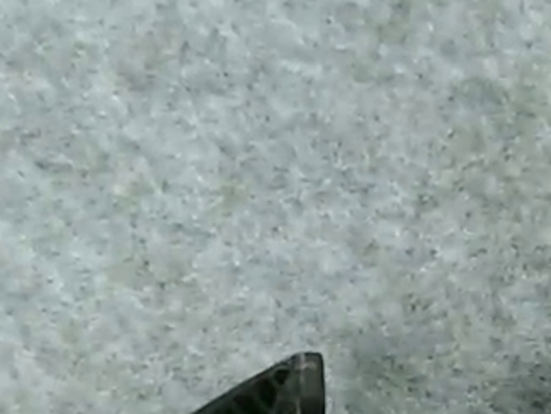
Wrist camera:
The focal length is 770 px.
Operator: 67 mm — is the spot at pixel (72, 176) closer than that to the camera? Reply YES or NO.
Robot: NO.
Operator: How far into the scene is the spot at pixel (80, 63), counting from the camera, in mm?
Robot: Approx. 126 mm.
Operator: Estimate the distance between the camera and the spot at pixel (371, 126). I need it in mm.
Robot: Approx. 120 mm.
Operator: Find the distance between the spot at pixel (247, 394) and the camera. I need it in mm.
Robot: Approx. 112 mm.
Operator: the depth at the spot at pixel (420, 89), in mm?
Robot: Approx. 117 mm.
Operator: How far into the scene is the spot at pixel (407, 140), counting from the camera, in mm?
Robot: Approx. 119 mm.
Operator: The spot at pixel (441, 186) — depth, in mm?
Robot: Approx. 120 mm.
